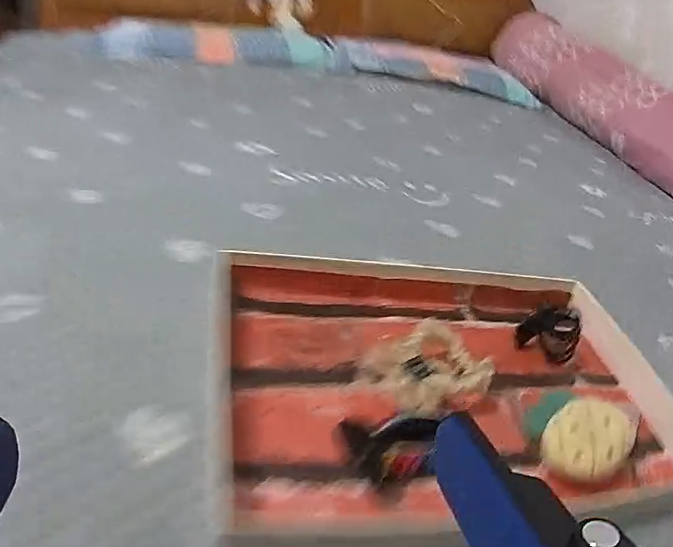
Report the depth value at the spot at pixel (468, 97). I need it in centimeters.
I'd say 146 centimeters.
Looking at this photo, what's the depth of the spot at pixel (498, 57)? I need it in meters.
Maybe 1.76 meters.
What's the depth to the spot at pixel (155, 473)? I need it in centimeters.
Somewhere near 26 centimeters.
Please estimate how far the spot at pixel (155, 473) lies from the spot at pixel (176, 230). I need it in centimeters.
Looks like 29 centimeters.
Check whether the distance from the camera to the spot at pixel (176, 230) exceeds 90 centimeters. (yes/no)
No
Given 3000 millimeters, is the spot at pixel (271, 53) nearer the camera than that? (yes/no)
Yes
